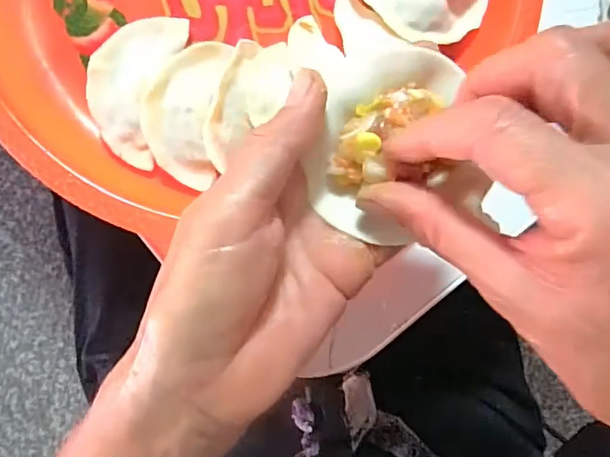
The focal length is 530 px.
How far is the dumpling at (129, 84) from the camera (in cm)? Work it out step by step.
Opposite edges: (173, 17), (133, 167)
True size ≈ 7.9 cm
Apparent size = √((173 - 133)² + (167 - 17)²) = 155 px
Distance from the camera = focal length × true size / apparent size = 530 × 7.9 / 155 = 27.0 cm
